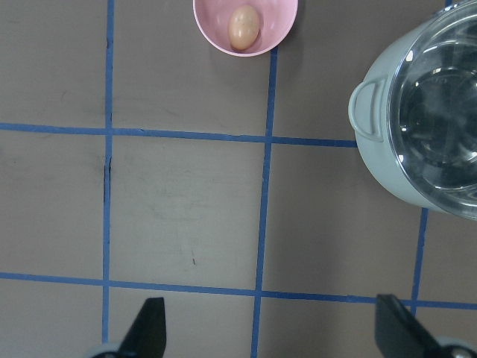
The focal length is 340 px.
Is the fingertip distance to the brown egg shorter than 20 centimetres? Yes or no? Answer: No.
